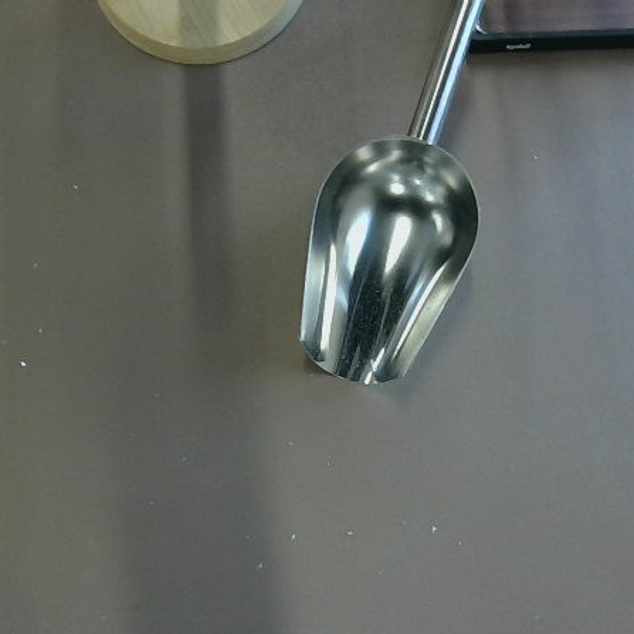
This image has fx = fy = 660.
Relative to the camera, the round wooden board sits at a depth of 42.6cm.
